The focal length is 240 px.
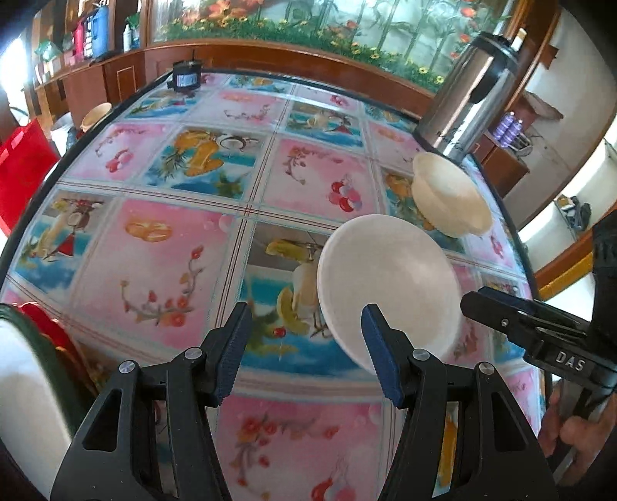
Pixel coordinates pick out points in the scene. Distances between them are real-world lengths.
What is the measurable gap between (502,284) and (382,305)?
0.796 ft

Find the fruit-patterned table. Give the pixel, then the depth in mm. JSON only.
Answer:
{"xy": [162, 251], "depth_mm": 179}

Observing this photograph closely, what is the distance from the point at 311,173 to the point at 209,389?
252mm

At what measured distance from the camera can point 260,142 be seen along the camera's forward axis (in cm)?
28.2

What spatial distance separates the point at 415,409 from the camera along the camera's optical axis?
0.051m

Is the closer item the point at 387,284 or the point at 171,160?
the point at 387,284

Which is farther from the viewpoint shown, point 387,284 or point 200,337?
point 387,284

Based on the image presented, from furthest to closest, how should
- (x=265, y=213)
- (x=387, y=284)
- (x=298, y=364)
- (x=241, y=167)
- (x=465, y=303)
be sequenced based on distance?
1. (x=241, y=167)
2. (x=265, y=213)
3. (x=387, y=284)
4. (x=298, y=364)
5. (x=465, y=303)

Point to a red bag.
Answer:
(19, 174)

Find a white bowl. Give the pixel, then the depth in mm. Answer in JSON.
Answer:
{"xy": [386, 285], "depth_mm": 193}

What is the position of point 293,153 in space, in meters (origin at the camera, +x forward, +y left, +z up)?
(0.283, 0.016, 0.124)

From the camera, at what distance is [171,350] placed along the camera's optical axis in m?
0.142

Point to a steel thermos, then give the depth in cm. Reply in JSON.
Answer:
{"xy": [471, 89], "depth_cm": 26.3}

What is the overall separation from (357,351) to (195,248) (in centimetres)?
15.0

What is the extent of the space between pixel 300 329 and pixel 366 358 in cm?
6.0

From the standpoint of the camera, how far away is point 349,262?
17.7 cm

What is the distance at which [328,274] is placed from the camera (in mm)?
156

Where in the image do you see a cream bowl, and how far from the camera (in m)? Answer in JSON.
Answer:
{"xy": [447, 193], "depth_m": 0.315}

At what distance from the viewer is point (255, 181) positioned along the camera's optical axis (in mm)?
243

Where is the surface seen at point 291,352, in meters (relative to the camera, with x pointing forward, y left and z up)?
(0.164, 0.010, -0.074)

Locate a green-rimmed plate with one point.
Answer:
(23, 385)

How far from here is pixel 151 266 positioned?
16.9 cm

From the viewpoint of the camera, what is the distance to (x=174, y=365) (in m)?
0.065
